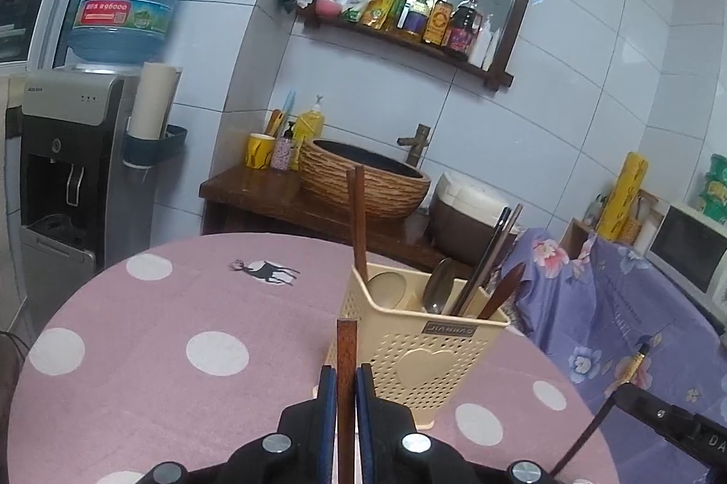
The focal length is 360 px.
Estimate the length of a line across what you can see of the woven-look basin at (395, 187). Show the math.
Physical span ~ 34.5 cm
Edge pixels: (299, 160), (421, 201)
Span in pixels = sqrt((421 - 299)**2 + (201 - 160)**2) = 129 px
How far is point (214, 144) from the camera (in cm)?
83.5
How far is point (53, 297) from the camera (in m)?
0.74
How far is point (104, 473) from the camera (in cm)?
20.4
